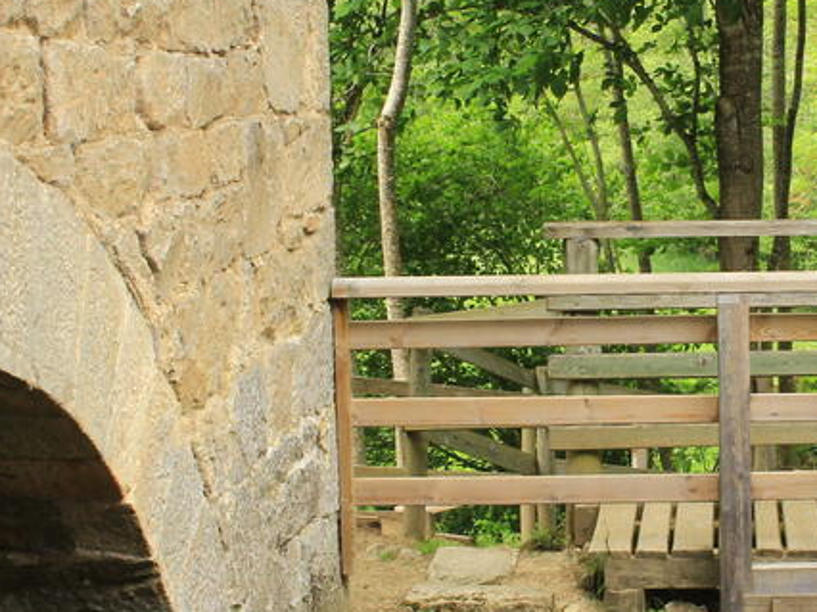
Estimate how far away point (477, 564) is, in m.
6.13
